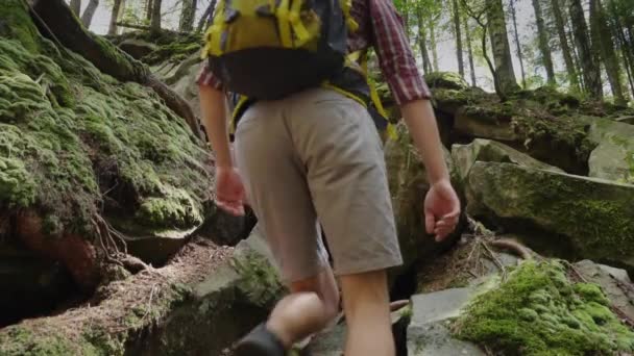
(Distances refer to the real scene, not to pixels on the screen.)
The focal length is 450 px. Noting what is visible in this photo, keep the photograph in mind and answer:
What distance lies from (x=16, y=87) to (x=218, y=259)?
1756 mm

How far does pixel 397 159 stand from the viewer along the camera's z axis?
12.7 feet

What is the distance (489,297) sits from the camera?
271cm

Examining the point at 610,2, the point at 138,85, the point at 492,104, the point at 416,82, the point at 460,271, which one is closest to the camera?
the point at 416,82

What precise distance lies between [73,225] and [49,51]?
216 centimetres

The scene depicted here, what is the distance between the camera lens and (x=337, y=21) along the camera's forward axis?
144 cm

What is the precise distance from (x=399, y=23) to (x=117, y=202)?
220 centimetres

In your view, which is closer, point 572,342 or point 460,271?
point 572,342

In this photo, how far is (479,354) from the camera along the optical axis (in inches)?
92.0

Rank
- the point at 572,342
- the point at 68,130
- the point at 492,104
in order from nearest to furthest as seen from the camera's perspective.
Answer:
the point at 572,342, the point at 68,130, the point at 492,104

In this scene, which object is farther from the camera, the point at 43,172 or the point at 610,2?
the point at 610,2

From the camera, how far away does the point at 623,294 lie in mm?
3094

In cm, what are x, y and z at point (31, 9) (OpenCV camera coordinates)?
(-257, -152, 403)

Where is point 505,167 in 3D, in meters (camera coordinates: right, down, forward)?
(1.73, -0.10, 4.11)

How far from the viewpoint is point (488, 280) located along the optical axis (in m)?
3.21

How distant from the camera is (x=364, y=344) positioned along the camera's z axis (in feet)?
4.30

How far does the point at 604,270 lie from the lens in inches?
130

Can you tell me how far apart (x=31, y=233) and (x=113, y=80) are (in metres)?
2.46

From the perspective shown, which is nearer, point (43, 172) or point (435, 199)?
point (435, 199)

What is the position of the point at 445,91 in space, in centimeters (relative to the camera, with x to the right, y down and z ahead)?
(278, -188, 966)

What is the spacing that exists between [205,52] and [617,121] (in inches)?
383

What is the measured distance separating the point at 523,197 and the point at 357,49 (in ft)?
9.62

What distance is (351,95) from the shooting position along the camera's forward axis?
1519 mm
